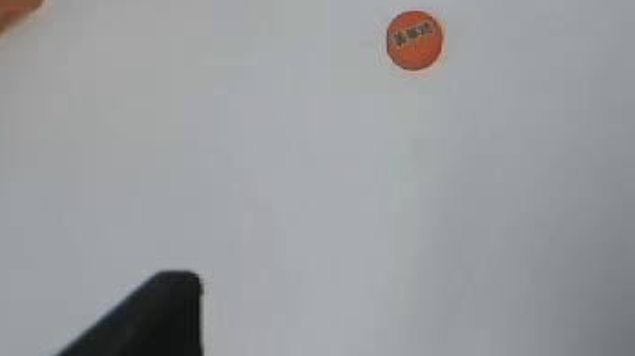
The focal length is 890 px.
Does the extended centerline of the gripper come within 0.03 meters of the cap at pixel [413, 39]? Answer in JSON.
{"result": false}
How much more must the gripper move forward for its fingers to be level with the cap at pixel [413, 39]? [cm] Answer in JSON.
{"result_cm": 34.1}
